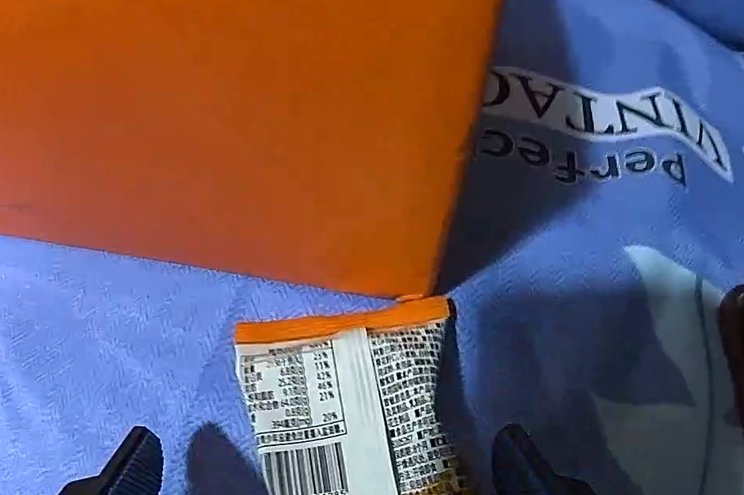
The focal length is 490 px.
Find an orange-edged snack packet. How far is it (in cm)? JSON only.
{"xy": [366, 443], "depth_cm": 11.3}
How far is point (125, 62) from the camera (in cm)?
7.9
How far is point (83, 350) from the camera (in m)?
0.147
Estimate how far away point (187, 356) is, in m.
0.145
